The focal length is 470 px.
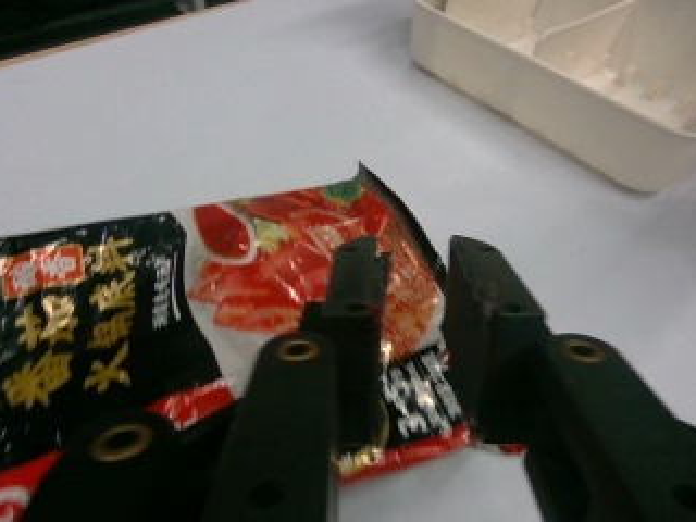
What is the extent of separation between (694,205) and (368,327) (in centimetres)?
30.7

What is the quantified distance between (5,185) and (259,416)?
273 millimetres

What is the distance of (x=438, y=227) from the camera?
0.861ft

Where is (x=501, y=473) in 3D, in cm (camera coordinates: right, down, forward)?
(6.0, 8.2, 18.0)

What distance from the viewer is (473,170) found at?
0.295 meters

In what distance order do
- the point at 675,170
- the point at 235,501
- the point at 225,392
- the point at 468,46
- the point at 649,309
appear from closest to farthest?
the point at 235,501 → the point at 225,392 → the point at 649,309 → the point at 675,170 → the point at 468,46

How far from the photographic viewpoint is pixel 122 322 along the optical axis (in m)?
0.185

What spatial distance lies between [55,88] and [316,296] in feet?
0.855

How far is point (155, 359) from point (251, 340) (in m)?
0.033

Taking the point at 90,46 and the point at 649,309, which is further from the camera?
the point at 90,46

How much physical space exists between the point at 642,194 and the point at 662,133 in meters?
0.050

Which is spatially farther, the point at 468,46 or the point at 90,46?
the point at 90,46

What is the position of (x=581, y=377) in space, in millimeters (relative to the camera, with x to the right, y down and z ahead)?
(32, 16, 63)

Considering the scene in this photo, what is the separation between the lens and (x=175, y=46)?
368 millimetres

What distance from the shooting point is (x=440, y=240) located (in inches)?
10.09

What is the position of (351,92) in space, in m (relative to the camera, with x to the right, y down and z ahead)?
(0.003, -0.123, 0.344)

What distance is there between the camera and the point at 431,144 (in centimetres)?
31.0

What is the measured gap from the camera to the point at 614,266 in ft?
0.826

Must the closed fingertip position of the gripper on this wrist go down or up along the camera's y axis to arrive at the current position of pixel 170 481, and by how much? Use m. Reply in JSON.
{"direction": "down", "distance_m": 0.019}

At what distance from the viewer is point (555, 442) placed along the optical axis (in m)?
0.065

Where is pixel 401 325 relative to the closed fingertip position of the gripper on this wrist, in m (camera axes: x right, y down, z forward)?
(0.006, 0.017, 0.071)

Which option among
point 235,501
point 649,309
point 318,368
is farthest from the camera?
point 649,309

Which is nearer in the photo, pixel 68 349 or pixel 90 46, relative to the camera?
pixel 68 349

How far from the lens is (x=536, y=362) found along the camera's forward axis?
73 mm

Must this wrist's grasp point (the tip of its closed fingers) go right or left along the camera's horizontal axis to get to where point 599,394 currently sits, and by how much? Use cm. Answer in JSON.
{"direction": "right", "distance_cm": 1.8}

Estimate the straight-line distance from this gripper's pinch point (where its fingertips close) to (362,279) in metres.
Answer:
0.026

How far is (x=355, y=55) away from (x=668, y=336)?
296 mm
